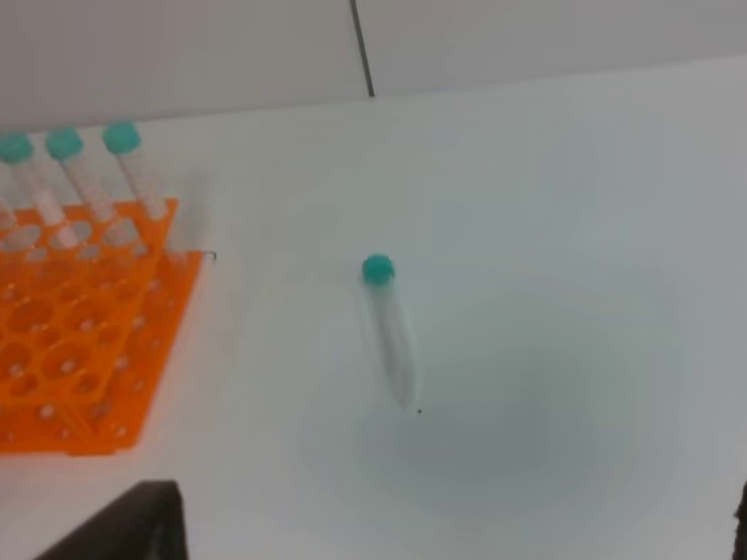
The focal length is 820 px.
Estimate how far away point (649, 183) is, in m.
0.613
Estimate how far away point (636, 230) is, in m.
0.579
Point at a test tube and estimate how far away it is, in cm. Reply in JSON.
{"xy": [16, 149], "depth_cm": 55.5}
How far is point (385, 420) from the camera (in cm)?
48.5
